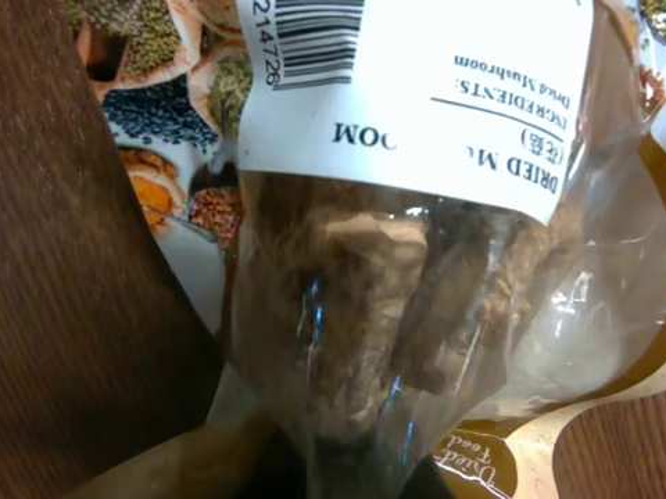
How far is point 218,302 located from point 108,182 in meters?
0.039

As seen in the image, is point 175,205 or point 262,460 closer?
point 262,460

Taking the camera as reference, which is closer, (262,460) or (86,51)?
(262,460)

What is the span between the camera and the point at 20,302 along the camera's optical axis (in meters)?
0.116

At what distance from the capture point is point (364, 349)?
8.2 cm

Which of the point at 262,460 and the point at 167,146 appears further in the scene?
the point at 167,146

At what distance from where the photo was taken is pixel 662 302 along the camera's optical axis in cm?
11.4

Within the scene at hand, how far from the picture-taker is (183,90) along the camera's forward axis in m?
0.104

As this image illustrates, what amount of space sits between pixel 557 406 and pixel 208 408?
9.4 centimetres

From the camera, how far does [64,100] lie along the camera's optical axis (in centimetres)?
10.4

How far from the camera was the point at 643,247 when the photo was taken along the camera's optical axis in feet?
0.367

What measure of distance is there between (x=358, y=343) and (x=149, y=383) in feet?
0.223

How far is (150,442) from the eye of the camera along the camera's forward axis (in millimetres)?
125

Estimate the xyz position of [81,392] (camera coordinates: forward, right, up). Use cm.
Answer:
(12.1, -6.7, -3.8)

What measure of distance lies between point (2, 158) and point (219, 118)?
0.173ft

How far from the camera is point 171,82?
0.103 m

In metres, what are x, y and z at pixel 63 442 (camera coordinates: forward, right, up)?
(0.125, -0.074, -0.053)

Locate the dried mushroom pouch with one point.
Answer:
(421, 277)
